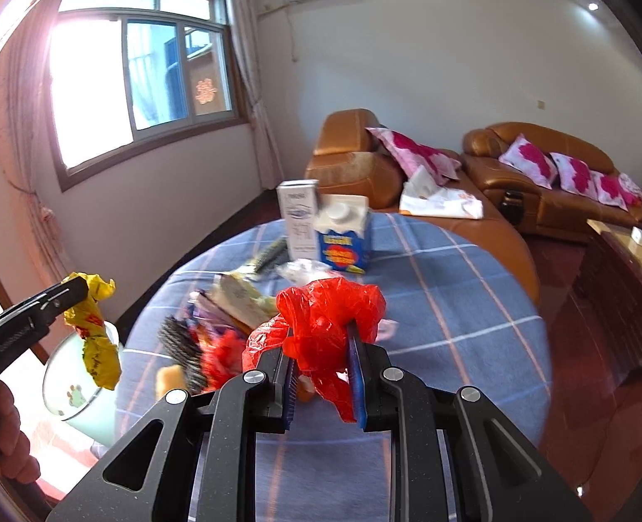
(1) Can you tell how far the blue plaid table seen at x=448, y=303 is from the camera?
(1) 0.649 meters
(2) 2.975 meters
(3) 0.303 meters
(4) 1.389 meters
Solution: 3
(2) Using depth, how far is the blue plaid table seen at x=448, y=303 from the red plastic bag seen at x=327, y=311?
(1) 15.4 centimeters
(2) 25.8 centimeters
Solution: 2
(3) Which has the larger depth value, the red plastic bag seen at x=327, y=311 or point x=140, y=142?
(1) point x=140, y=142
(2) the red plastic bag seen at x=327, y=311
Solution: 1
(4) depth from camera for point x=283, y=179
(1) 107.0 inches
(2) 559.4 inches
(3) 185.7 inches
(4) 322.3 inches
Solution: 1
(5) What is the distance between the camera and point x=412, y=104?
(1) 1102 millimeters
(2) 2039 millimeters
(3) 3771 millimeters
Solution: 2
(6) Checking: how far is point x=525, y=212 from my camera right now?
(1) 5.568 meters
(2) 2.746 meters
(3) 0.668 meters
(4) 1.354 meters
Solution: 4
